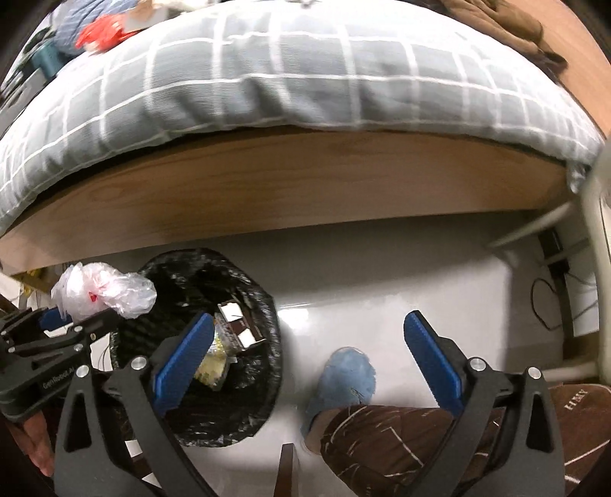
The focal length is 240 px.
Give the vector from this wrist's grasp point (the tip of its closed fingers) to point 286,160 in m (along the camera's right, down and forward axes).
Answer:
(-0.024, -0.119, 0.081)

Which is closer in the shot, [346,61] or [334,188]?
[346,61]

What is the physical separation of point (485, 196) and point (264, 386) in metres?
0.452

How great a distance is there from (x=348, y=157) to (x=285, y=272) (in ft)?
1.296

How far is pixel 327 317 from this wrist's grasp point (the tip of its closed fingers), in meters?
0.425

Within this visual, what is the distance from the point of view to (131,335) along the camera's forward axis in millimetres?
287

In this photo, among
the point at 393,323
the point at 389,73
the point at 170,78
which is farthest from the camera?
the point at 393,323

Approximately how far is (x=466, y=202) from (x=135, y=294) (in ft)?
1.481

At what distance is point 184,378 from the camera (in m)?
0.073

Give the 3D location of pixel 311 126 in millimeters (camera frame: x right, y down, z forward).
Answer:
(0, -87, 151)

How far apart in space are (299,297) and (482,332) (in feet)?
1.803

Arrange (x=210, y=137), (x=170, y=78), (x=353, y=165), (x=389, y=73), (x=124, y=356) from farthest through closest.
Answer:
(x=124, y=356) → (x=353, y=165) → (x=210, y=137) → (x=389, y=73) → (x=170, y=78)

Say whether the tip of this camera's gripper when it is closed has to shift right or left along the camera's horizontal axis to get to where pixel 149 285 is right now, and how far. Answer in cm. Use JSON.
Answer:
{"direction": "left", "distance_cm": 12.6}

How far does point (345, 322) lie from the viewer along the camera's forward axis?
533mm

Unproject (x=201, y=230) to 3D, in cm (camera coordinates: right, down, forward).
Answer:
(-15.0, -2.6, 29.8)

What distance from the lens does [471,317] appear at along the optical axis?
0.545 m

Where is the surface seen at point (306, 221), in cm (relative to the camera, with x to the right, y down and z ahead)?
(-0.6, -3.7, 32.3)

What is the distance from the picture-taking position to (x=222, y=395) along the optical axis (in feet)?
1.225

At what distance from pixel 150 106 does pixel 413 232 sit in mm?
658

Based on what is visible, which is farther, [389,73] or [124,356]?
[124,356]

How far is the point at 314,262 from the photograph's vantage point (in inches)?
22.91

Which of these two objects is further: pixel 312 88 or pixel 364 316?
pixel 364 316

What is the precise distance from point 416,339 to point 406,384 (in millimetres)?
518

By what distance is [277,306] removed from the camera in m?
0.538

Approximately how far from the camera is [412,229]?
630 mm

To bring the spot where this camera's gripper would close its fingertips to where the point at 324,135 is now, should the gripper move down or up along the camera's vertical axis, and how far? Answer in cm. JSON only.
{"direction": "up", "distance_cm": 13.4}

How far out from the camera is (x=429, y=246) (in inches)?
24.25
